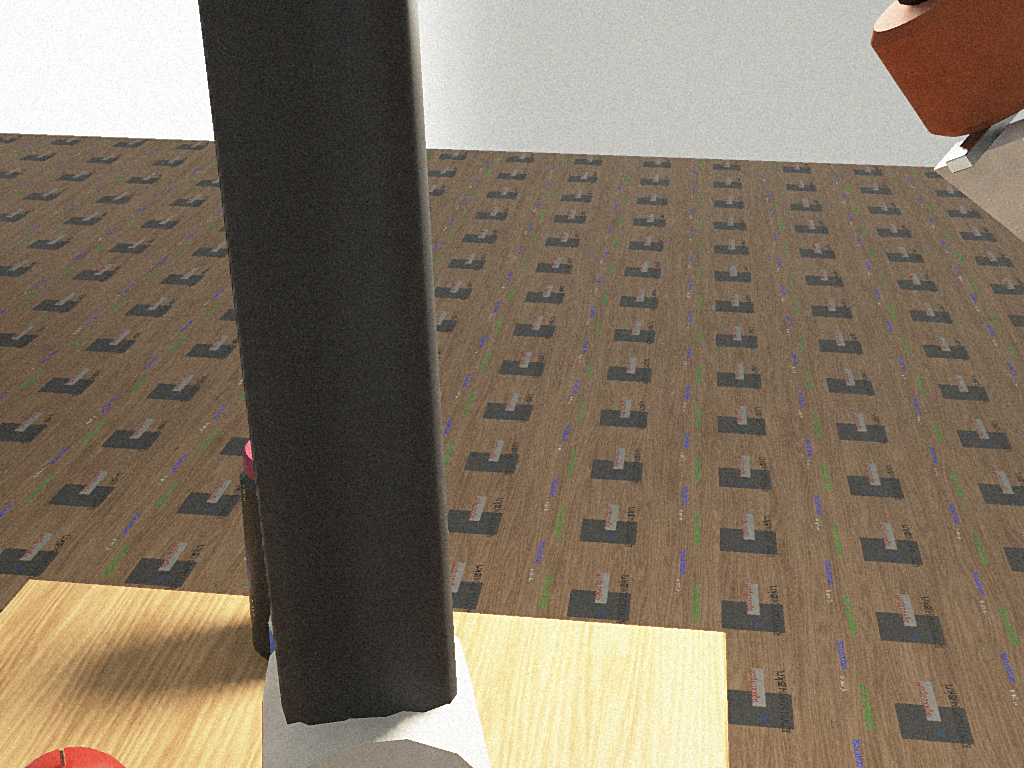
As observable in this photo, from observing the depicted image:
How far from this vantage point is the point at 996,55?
1.773ft

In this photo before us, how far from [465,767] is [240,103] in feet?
0.948

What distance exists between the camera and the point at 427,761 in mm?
581

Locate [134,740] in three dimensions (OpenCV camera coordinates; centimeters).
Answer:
(-23.9, 22.6, 87.4)

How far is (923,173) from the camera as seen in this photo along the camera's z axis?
5.025 meters

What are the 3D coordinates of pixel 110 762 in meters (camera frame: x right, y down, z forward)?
(-0.221, 0.208, 0.759)

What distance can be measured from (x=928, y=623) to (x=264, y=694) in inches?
71.30

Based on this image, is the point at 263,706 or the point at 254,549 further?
the point at 254,549

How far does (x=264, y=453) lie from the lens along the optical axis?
0.553 meters

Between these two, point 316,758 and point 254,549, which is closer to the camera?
point 316,758

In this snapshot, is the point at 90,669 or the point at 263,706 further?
the point at 90,669

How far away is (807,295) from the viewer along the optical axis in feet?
12.404

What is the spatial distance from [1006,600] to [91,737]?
1.844 m

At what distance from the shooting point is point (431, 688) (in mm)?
599

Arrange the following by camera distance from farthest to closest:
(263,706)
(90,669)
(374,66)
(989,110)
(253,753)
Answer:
(90,669) > (253,753) > (263,706) > (989,110) > (374,66)

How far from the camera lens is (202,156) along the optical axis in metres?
5.187

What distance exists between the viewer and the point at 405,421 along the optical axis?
0.544 m

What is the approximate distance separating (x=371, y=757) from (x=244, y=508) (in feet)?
1.202

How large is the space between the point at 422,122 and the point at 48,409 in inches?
106.79

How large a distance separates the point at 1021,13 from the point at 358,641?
363mm

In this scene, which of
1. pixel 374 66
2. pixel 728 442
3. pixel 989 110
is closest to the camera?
pixel 374 66

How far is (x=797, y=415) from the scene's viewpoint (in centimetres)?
304.4

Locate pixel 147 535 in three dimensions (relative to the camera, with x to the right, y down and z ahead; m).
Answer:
(-0.668, 0.278, 2.532)
